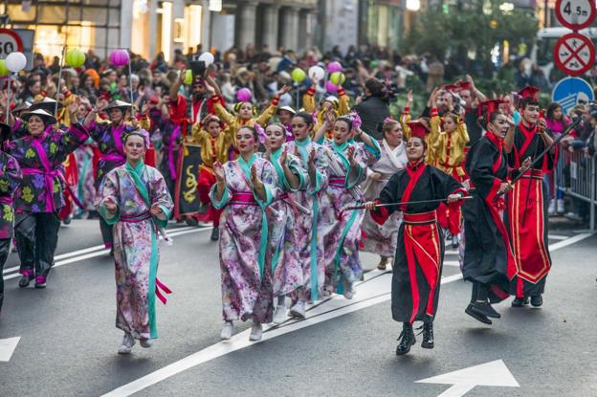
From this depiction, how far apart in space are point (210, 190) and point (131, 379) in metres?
2.01

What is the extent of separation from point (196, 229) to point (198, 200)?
2.47 ft

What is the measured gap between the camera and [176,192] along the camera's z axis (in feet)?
64.0

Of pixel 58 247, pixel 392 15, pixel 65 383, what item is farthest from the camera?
pixel 392 15

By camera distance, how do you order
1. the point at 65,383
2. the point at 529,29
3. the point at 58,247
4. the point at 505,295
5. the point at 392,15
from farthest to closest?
the point at 392,15 → the point at 529,29 → the point at 58,247 → the point at 505,295 → the point at 65,383

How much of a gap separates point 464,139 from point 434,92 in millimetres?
662

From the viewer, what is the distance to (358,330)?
38.2ft

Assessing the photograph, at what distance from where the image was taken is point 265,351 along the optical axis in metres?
10.8

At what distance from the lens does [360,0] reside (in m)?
71.1

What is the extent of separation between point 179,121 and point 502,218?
7414mm

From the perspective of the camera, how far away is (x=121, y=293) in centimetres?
1076

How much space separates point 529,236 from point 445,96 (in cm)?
493

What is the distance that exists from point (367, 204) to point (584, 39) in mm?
7894

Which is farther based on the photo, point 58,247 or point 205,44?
point 205,44

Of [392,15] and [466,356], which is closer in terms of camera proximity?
[466,356]

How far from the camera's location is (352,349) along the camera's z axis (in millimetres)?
10867

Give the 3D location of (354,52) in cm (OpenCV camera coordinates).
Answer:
(168, -439, 4372)

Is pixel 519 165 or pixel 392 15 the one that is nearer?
pixel 519 165

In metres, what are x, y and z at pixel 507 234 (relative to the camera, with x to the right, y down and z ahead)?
(1.77, 0.31, 12.33)

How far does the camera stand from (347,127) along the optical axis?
42.6 feet

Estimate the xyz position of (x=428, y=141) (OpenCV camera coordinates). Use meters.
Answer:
(1.53, -0.68, 17.16)

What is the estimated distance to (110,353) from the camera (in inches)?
422

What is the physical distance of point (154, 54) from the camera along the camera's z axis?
4466cm
